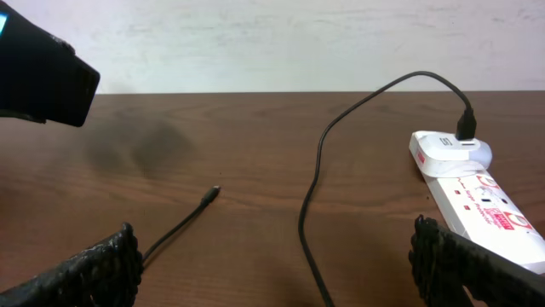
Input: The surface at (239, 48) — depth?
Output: 57 cm
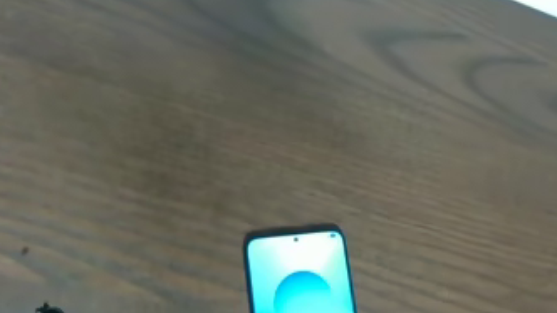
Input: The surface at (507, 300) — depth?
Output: 43 cm
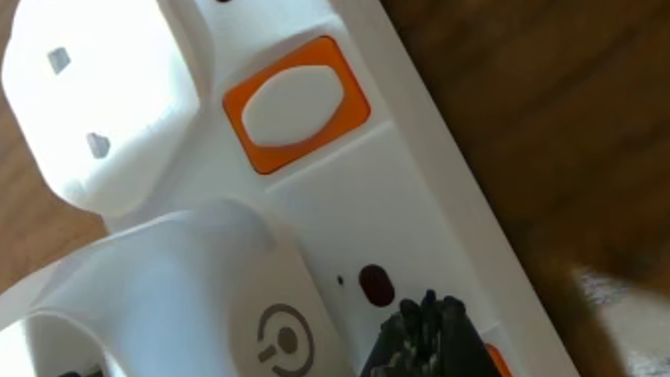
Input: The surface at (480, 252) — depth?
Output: 10 cm
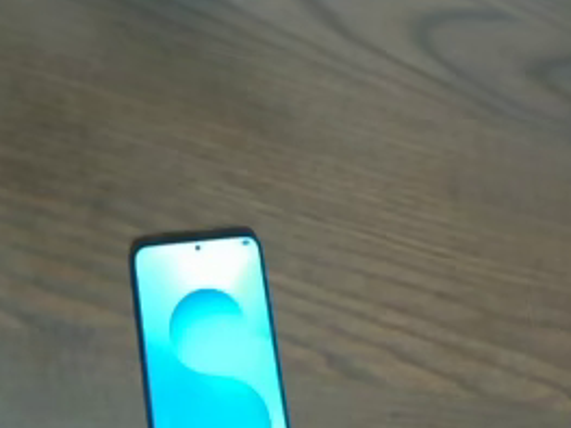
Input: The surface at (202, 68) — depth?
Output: 43 cm
